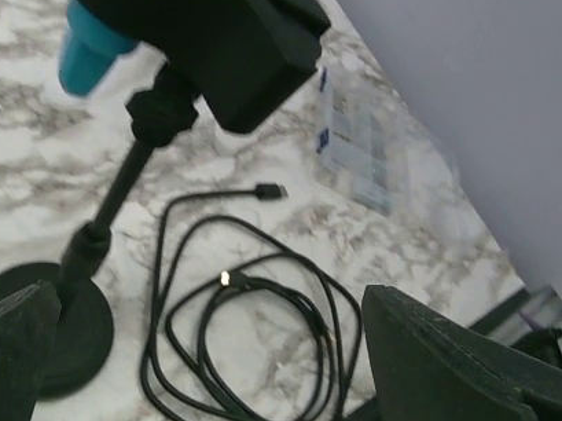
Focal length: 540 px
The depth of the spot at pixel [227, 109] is 192 mm.
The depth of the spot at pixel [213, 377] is 462 mm.
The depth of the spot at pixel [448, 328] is 110 mm.
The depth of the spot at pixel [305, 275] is 592 mm.
